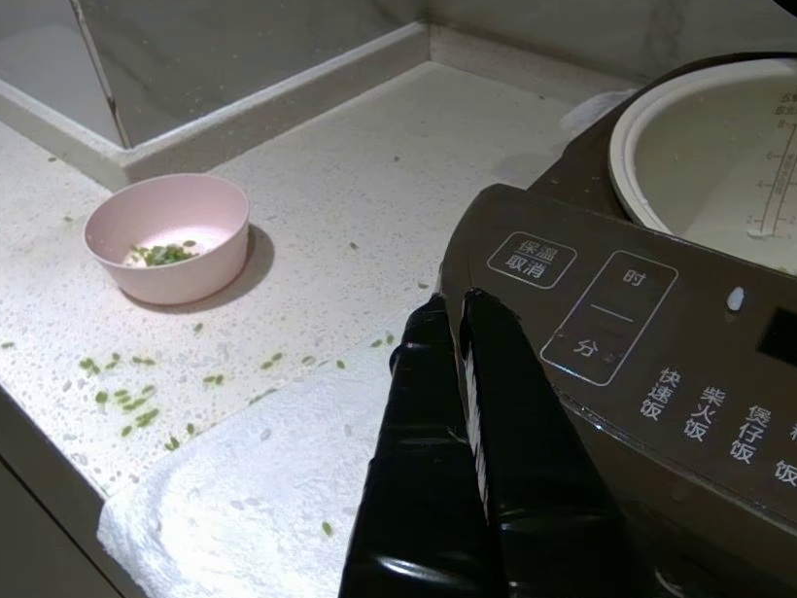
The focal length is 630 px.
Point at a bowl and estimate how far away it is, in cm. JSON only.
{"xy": [182, 210], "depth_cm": 50.4}
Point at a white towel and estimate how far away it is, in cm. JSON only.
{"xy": [212, 533], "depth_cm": 32.5}
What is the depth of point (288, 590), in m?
0.302
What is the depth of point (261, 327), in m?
0.439
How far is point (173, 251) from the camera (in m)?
0.489
